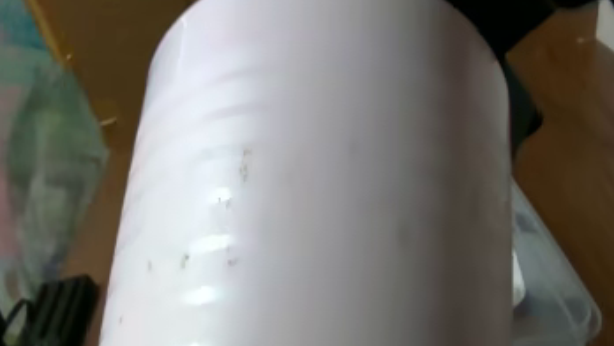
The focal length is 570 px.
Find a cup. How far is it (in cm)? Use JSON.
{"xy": [314, 235], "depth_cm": 7.3}
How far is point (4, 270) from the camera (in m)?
1.12
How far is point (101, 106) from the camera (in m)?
0.94
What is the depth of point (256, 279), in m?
0.07
